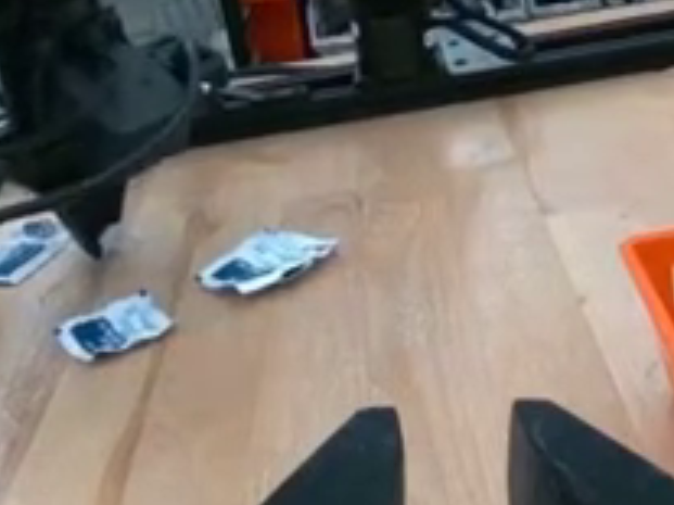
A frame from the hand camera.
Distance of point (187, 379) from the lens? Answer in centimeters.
It's about 45.6 centimeters away.
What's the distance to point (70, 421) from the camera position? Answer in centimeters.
The camera is 44.3 centimeters from point (70, 421).
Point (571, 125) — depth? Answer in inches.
Maybe 25.8 inches.
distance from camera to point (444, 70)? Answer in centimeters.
About 73.8 centimeters from the camera.
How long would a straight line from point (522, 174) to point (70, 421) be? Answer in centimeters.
It comes to 29.1 centimeters.
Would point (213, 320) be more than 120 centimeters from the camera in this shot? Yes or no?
No
